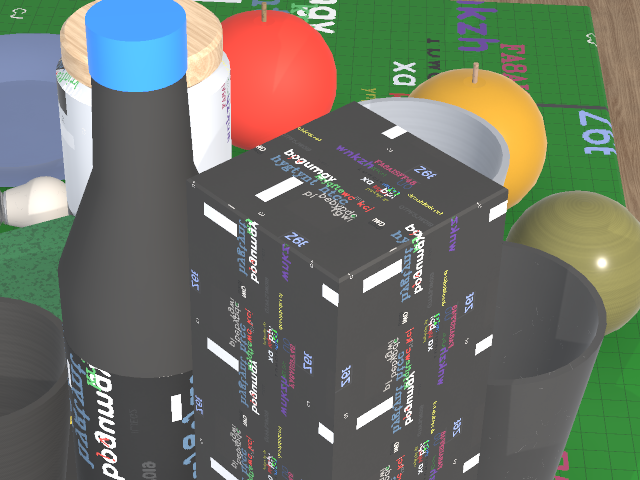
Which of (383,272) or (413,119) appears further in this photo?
(413,119)

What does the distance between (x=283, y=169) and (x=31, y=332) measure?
6.88 inches

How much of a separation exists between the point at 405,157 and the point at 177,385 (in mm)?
113

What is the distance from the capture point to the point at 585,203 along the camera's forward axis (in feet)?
2.258

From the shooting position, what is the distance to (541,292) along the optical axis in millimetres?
617

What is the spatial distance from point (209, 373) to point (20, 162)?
1.150 ft

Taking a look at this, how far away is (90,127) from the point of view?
0.681 meters

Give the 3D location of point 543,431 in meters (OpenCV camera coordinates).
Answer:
(0.081, 0.069, 0.575)

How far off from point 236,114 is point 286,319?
1.180 ft

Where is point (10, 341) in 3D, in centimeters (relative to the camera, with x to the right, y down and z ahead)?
(-11.8, 3.9, 60.6)

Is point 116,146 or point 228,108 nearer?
point 116,146

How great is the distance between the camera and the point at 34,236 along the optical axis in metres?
0.704

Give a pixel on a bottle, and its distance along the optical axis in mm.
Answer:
(132, 253), 498 mm

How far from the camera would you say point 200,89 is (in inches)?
26.82

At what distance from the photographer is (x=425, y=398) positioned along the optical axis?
0.484 metres

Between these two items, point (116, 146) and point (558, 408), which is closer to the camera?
point (116, 146)

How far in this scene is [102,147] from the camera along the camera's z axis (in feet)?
1.602

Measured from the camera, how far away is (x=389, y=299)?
0.445 metres
